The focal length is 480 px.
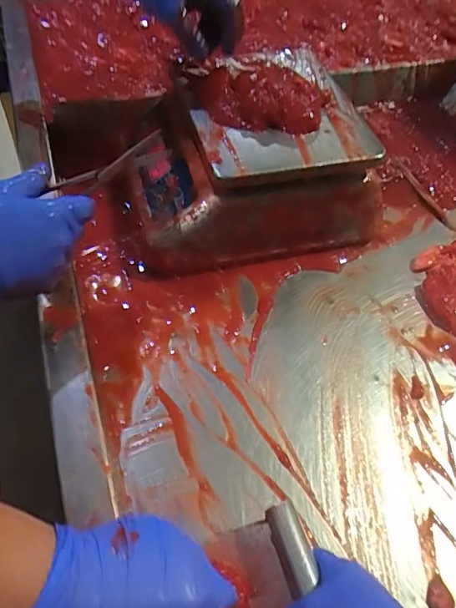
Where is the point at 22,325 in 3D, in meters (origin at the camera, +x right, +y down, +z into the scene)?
(-0.251, 0.026, 0.582)

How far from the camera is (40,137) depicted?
24.16 inches

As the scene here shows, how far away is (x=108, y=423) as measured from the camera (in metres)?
0.427

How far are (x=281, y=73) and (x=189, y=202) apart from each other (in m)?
0.178

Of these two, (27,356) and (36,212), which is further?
(27,356)

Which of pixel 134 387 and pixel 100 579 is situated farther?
pixel 134 387

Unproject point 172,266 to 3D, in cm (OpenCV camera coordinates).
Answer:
(-5.9, -3.9, 50.4)

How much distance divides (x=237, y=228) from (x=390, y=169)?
0.275m

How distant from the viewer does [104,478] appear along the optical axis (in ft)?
1.197

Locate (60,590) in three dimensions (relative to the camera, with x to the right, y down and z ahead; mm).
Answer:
(-83, 142, 235)

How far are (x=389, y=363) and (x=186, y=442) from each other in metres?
0.221

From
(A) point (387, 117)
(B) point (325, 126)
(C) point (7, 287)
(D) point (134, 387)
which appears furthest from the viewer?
(A) point (387, 117)

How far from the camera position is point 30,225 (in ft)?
1.248

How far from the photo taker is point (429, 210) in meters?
0.624

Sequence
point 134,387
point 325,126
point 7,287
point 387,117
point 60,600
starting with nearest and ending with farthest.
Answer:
point 60,600 → point 7,287 → point 134,387 → point 325,126 → point 387,117

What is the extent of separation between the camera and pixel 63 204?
40.0cm

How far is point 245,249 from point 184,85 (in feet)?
0.661

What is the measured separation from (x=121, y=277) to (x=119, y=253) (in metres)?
0.037

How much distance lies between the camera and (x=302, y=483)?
0.410 m

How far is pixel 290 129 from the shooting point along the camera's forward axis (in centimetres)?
49.4

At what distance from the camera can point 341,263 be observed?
0.565m

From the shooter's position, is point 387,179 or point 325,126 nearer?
point 325,126

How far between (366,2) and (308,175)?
64.2 centimetres
